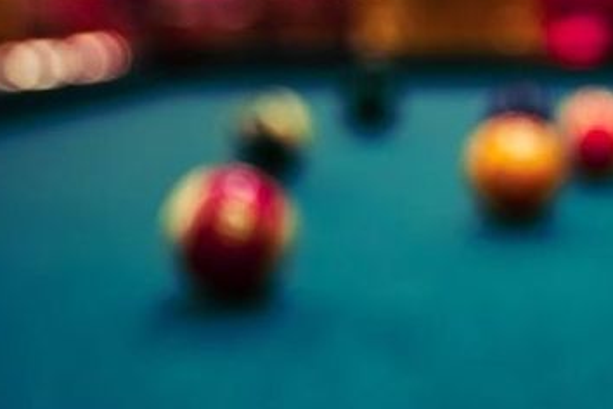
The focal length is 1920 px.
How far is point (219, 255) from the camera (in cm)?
79.1
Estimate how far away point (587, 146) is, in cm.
98.0
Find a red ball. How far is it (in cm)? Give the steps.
Location: (229, 229)
Edges: (206, 168), (255, 295)
Apparent span = √((255 − 206)² + (295 − 168)²) = 136 px
Actual span ≈ 5.6 cm
Depth = focal length × actual span ÷ apparent span = 1920 × 5.6 ÷ 136 = 79.1 cm
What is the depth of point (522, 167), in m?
0.893
